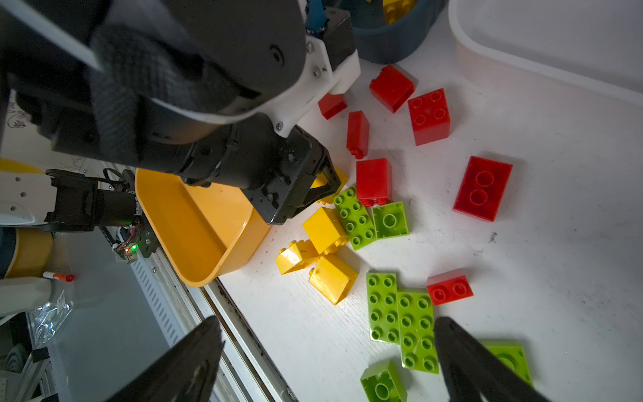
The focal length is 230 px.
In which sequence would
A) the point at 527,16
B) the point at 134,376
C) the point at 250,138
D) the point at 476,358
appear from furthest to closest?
the point at 134,376, the point at 527,16, the point at 250,138, the point at 476,358

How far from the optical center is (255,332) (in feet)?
1.010

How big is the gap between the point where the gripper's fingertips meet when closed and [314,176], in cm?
10.6

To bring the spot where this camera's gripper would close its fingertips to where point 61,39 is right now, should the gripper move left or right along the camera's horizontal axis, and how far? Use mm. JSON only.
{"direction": "left", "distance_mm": 71}

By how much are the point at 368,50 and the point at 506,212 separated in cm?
20.7

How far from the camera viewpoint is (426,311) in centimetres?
20.8

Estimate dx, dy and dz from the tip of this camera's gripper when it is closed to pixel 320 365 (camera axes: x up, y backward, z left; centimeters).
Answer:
(-13.0, -16.9, 0.1)

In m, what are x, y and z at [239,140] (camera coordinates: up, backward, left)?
(0.036, -0.146, 0.053)

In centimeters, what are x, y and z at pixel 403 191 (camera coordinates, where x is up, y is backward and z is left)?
(0.9, -24.5, -8.9)

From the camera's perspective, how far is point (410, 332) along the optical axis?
21.3 centimetres

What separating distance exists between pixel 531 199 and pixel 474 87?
0.374 ft

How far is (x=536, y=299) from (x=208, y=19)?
0.279 meters

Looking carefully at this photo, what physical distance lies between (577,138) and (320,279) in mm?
258

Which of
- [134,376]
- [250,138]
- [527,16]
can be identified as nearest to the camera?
[250,138]

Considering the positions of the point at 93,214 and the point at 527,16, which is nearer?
the point at 527,16

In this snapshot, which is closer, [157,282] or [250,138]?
[250,138]

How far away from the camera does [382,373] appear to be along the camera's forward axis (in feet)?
0.731

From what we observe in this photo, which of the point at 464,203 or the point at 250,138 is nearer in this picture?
the point at 250,138

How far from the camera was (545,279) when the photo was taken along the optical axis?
0.189 metres

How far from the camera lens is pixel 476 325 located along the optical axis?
20.5 cm

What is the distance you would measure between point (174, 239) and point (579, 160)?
17.86 inches

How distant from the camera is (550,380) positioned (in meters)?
0.182

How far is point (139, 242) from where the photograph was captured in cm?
43.1

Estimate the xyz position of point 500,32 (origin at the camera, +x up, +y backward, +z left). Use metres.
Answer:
(0.155, -0.222, -0.177)

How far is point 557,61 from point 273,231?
338 millimetres

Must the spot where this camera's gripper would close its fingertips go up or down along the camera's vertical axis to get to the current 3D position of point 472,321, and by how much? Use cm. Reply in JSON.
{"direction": "down", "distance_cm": 5.3}

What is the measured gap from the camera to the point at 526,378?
17.9 centimetres
